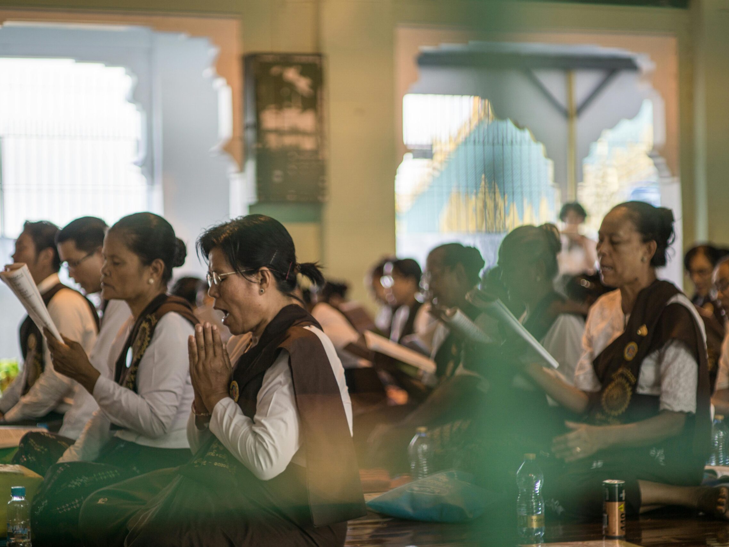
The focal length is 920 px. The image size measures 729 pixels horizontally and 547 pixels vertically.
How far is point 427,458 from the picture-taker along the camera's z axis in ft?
11.8

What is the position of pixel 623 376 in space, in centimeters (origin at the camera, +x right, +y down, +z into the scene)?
(81, 32, 288)

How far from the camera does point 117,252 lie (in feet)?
8.78

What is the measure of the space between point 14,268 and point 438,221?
723 cm

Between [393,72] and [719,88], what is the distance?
5.67 feet

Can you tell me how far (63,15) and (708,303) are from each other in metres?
4.14

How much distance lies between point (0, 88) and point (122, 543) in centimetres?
667

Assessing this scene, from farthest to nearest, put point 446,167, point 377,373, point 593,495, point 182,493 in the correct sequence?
point 377,373 > point 593,495 > point 182,493 > point 446,167

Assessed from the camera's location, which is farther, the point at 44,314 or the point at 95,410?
the point at 95,410

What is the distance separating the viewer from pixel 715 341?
4.39 meters

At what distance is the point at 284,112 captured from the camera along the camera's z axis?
6362mm

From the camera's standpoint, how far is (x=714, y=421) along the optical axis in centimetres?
384

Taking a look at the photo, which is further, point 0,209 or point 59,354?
point 0,209

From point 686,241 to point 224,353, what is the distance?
5.63 feet

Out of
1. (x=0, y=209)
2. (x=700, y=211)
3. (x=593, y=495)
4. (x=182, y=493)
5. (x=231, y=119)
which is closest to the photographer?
(x=700, y=211)

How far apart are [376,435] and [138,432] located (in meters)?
1.70

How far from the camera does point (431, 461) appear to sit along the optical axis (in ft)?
11.7

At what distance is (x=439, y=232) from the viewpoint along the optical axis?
9625 millimetres

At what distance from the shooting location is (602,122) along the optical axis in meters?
10.5

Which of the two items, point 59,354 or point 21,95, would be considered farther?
point 21,95

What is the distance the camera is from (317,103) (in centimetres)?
637

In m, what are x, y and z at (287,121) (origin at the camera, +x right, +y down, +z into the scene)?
(-0.53, -1.05, 6.38)

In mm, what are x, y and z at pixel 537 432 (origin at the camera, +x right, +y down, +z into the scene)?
(554, 507, 2938)
